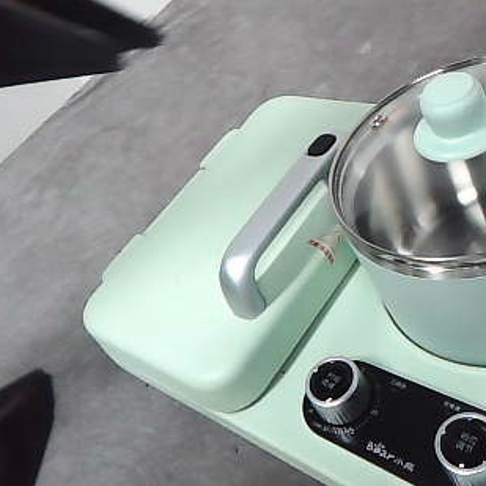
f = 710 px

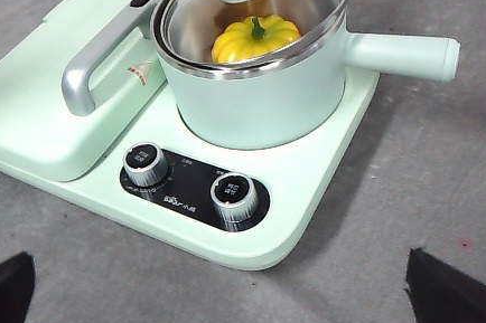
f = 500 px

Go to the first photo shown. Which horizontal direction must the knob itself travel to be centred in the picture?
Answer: left
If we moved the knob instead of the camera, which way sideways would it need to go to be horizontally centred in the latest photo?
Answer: right
